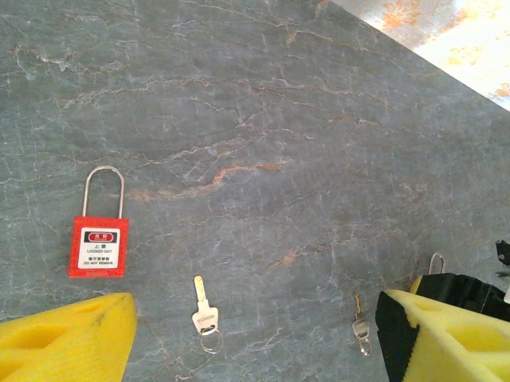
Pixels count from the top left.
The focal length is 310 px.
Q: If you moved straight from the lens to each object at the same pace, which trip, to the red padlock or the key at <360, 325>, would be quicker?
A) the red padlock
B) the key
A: A)
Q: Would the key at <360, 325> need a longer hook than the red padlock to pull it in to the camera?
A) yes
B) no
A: A)
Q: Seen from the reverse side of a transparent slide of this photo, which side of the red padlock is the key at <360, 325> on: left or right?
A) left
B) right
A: A)
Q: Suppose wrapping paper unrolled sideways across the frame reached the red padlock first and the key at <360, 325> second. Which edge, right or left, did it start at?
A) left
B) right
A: A)
